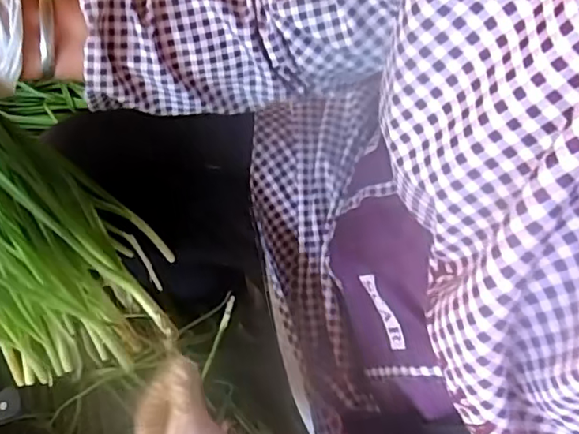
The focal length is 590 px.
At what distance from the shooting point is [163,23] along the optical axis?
1.330 feet

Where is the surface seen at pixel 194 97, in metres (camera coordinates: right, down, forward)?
(-0.073, -0.091, 0.440)

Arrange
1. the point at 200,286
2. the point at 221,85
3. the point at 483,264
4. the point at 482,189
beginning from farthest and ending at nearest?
the point at 200,286
the point at 221,85
the point at 482,189
the point at 483,264

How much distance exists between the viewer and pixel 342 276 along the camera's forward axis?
472 millimetres

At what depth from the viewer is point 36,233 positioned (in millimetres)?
378

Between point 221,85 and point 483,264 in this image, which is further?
point 221,85

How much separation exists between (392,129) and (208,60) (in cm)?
16.8

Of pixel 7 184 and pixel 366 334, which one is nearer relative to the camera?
pixel 7 184

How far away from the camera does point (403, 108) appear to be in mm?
313

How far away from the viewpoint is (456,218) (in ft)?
1.01

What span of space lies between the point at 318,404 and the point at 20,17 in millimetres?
388

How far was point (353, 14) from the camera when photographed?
0.37 meters

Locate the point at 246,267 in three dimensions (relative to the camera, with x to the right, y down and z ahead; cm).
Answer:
(-6.3, 7.0, 81.6)

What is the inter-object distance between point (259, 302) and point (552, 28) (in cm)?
62.3

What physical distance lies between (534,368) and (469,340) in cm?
4.1

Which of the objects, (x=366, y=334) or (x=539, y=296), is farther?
(x=366, y=334)

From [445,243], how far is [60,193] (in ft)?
0.84

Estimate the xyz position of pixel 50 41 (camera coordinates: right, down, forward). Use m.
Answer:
(-0.162, -0.120, 0.377)

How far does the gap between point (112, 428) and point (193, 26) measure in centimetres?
46.7

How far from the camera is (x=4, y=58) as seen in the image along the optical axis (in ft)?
1.19

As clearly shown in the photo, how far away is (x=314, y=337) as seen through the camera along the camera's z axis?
53.2cm

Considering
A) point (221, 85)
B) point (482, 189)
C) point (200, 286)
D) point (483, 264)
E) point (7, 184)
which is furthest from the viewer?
point (200, 286)

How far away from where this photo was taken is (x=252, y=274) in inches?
32.47
